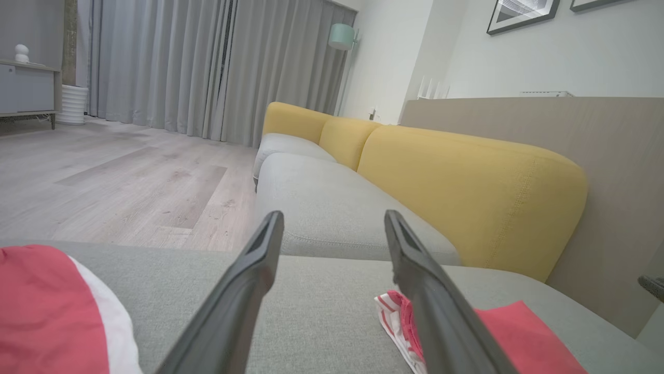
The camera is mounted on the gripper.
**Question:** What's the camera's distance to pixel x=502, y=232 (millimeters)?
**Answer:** 706 mm

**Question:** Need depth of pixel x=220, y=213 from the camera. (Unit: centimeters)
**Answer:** 133.9 cm

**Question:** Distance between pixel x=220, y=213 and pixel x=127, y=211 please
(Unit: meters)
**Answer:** 0.398 m

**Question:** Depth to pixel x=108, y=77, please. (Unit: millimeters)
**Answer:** 2798 mm

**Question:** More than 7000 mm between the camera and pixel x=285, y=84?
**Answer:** no

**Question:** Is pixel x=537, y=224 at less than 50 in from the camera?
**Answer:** yes

